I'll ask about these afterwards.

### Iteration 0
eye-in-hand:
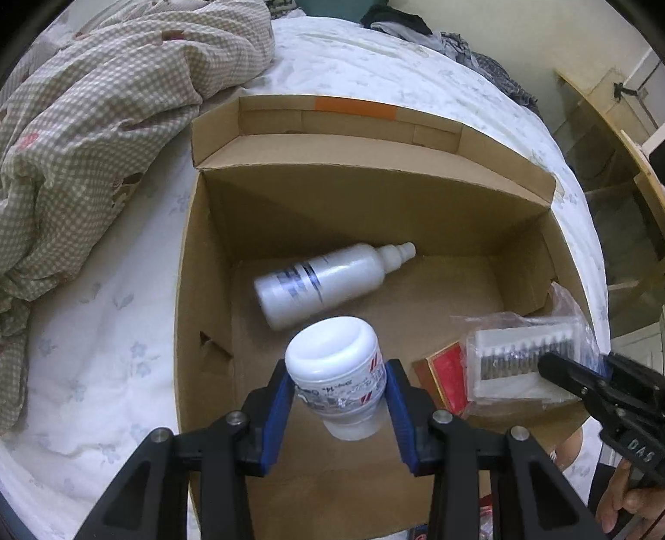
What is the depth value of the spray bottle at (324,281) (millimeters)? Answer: 183 millimeters
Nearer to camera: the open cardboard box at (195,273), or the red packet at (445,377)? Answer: The open cardboard box
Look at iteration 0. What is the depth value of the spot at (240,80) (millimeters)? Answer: 285 millimeters
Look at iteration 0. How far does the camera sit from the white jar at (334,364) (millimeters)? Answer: 89 millimeters

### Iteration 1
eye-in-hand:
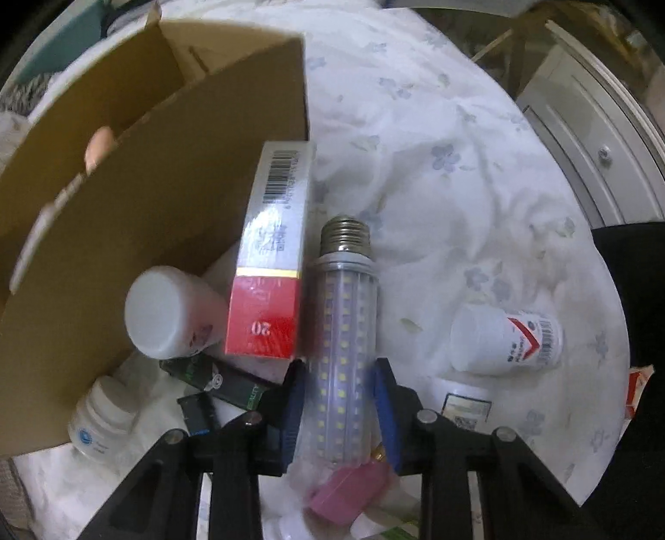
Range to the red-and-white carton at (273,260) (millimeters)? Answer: 86 millimeters
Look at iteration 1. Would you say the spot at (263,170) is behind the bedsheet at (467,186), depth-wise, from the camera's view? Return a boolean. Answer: False
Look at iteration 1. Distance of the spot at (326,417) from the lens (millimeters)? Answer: 100 millimeters
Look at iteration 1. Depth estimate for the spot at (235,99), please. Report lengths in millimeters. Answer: 74 millimeters
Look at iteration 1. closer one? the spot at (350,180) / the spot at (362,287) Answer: The spot at (362,287)
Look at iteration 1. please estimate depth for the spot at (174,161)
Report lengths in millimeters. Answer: 74 millimeters
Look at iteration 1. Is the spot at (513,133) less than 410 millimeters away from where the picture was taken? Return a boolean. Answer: True
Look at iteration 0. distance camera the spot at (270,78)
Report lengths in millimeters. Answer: 316 millimeters
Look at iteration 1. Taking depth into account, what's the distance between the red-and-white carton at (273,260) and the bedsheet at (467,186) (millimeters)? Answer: 141 millimeters
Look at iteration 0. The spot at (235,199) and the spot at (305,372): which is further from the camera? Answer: The spot at (235,199)
